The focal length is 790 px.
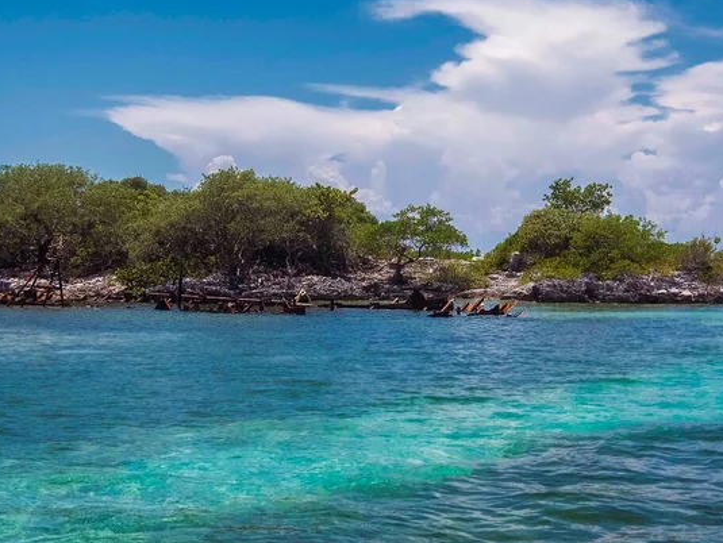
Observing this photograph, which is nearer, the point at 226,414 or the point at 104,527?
the point at 104,527

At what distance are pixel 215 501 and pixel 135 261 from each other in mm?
67678

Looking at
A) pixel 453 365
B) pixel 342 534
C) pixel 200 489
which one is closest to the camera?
pixel 342 534

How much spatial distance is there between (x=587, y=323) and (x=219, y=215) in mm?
35047

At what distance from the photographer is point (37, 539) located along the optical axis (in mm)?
9350

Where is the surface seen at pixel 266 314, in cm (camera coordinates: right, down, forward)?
(-748, 337, 6254)

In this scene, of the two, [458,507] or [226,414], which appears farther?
[226,414]

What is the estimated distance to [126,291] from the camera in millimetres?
77531

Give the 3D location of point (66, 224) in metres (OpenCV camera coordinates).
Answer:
(-29.36, -4.64, 78.61)

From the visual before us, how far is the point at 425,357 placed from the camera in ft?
109

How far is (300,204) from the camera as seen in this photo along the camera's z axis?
3030 inches

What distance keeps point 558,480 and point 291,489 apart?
13.6 ft

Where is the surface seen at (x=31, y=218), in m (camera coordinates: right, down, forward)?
(-32.37, -5.24, 77.40)

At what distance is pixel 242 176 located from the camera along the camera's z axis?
75.7 meters

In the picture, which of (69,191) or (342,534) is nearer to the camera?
(342,534)

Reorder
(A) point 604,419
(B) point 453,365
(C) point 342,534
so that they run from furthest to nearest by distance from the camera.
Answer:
1. (B) point 453,365
2. (A) point 604,419
3. (C) point 342,534

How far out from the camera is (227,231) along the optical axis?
7338 centimetres

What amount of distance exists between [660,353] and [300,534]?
2945 centimetres

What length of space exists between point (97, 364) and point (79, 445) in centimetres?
1433

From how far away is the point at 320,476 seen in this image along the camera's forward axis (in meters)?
12.8

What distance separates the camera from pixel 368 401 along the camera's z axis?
68.1ft

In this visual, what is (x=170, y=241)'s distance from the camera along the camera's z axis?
246 feet

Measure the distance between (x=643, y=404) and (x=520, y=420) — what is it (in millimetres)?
4490
